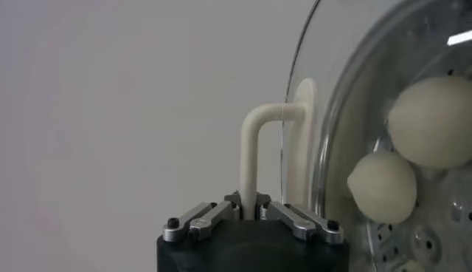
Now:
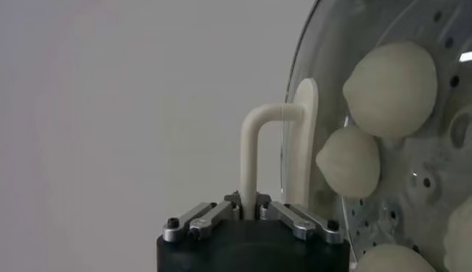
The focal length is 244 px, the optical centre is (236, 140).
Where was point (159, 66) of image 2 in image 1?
[191, 73]
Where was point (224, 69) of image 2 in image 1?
[254, 81]
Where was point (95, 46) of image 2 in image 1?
[131, 48]
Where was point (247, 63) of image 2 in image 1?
[277, 76]
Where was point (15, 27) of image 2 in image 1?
[60, 26]
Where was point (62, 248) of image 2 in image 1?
[78, 242]
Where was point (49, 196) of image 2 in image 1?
[71, 190]
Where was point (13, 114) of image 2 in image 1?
[47, 107]
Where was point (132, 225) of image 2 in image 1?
[148, 225]
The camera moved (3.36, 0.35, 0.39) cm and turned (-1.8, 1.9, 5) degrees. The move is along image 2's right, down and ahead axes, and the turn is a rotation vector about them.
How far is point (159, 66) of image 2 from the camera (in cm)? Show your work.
Same point in image 1: (191, 73)
Lens distortion: small
Corrected for the turn = (191, 73) rotated by (1.8, -1.9, -5) degrees = (176, 69)
Disparity in x = 176 - 159 = 17 px
Pixels from centre = 176 - 236 = -60 px
Depth = (focal length · move right - pixels from centre · move ahead) / disparity = (244 · 3.36 - (-60) · 0.39) / 17 = (819.84 - (-23.4)) / 17 = 843.24 / 17 = 49.6 cm
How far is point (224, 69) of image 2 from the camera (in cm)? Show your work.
Same point in image 1: (254, 81)
Lens distortion: small
Corrected for the turn = (254, 81) rotated by (1.8, -1.9, -5) degrees = (240, 72)
Disparity in x = 240 - 224 = 16 px
Pixels from centre = 240 - 236 = 4 px
Depth = (focal length · move right - pixels from centre · move ahead) / disparity = (244 · 3.36 - 4 · 0.39) / 16 = (819.84 - 1.56) / 16 = 818.28 / 16 = 51.1 cm
